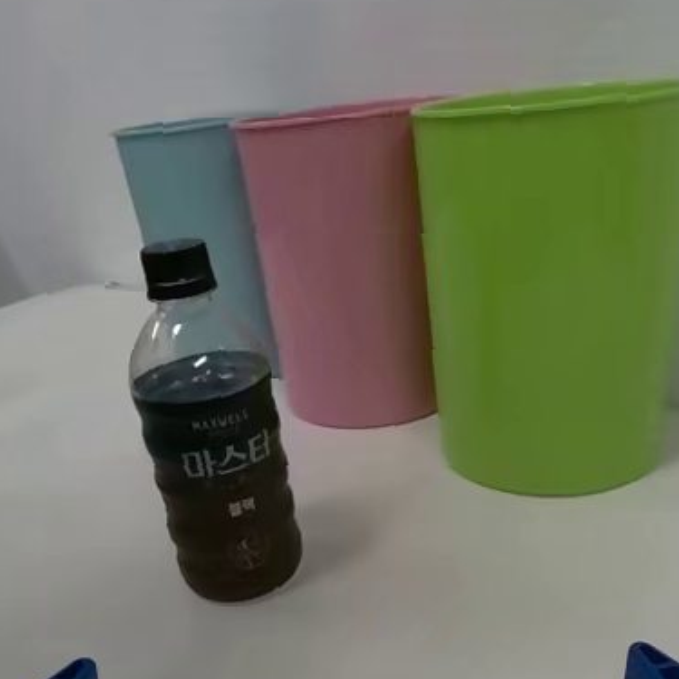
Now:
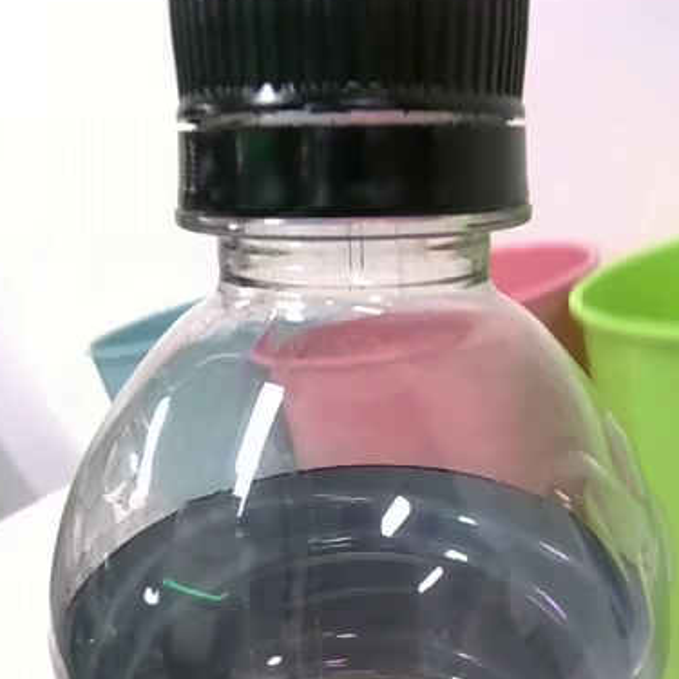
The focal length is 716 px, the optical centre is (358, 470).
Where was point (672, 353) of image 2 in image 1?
[440, 123]
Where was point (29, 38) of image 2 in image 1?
out of view
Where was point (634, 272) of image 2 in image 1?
[471, 107]
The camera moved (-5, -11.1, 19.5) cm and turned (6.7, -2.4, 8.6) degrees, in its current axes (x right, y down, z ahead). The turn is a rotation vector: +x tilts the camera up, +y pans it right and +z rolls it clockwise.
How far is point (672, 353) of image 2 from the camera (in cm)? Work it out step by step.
In image 1: (440, 123)
Lens distortion: small
Corrected for the turn = (440, 123) rotated by (-6.7, 2.4, -8.6) degrees = (421, 210)
Parallax in x = 421 - 672 = -251 px
Pixels from centre = 421 - 358 = 63 px
Depth = (focal length * move right - pixels from centre * move ahead) / parallax = (716 * (-5) - 63 * 19.5) / (-251) = (-3580 - 1228.5) / (-251) = -4808.5 / (-251) = 19.2 cm
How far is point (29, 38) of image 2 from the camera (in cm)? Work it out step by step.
In image 1: out of view, so can't triangulate
Estimated depth ~ 59.5 cm
